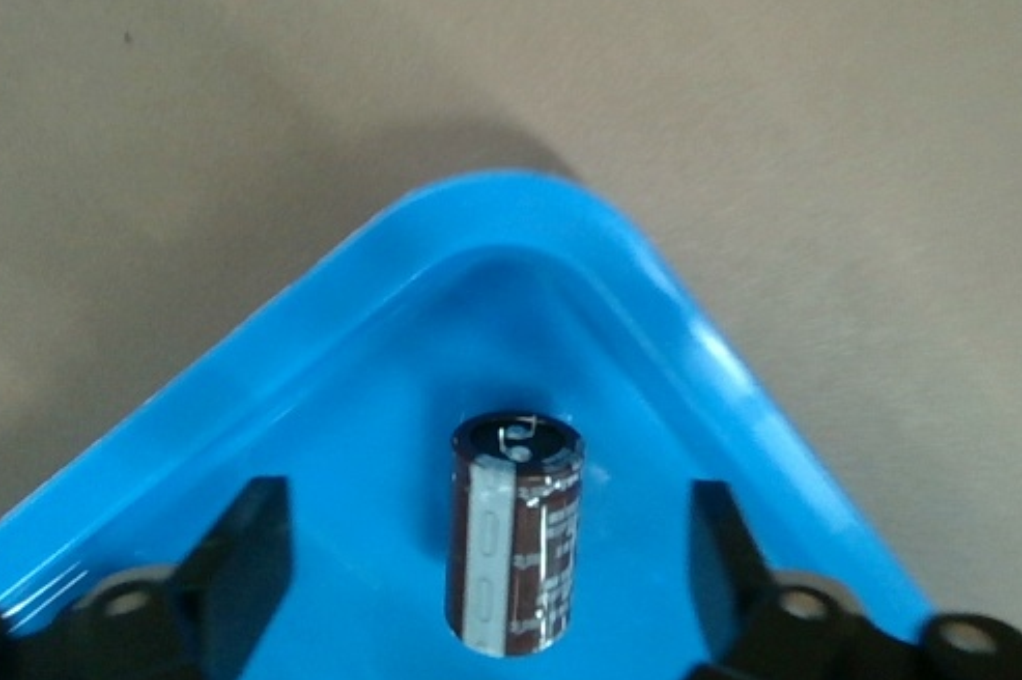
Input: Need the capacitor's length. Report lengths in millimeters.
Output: 54
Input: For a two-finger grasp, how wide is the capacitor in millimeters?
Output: 29
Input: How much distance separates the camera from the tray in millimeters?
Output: 153
